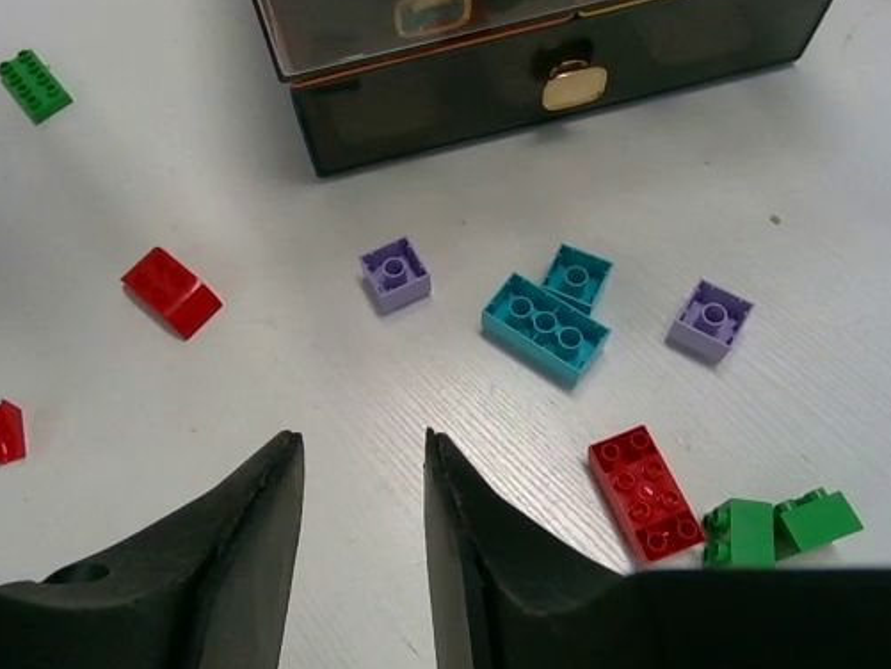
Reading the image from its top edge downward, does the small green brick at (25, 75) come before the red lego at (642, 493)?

yes

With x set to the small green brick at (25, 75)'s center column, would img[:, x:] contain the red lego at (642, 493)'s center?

yes

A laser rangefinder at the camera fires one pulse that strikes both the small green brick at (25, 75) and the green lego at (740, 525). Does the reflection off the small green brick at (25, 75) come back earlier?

no

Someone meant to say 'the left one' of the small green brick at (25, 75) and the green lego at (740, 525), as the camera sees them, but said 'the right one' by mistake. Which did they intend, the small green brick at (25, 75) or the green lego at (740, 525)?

the small green brick

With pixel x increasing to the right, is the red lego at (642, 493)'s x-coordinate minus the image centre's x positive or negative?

positive

